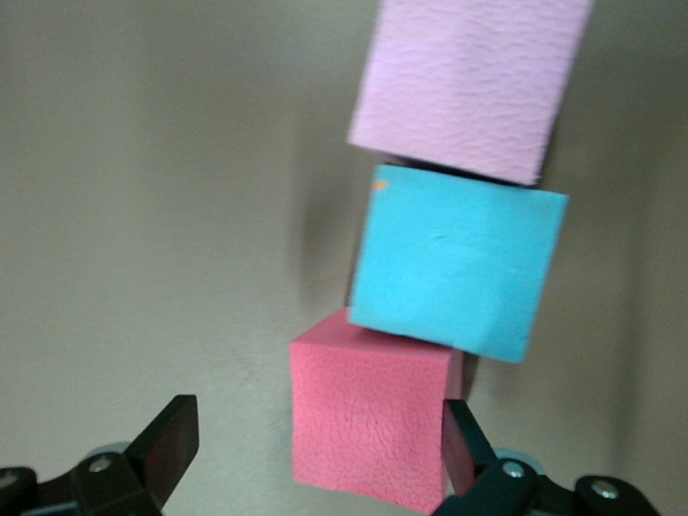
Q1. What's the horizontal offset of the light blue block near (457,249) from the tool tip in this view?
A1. 0.048 metres to the right, more or less.

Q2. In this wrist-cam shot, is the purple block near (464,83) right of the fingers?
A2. yes

